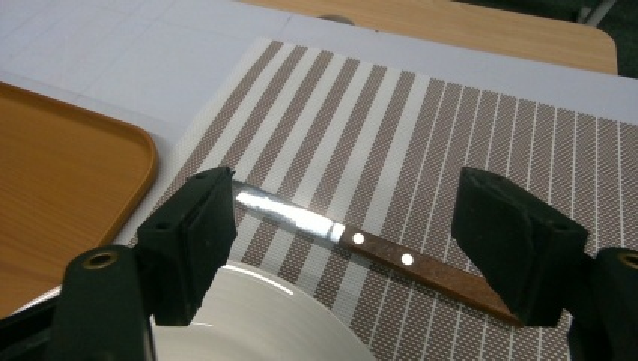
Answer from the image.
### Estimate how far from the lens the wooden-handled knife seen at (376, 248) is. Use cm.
17.7

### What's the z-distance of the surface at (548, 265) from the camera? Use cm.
6.7

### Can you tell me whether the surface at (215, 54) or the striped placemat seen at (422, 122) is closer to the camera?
striped placemat seen at (422, 122)

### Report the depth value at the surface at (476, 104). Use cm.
23.4

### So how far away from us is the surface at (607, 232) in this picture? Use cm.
18.4

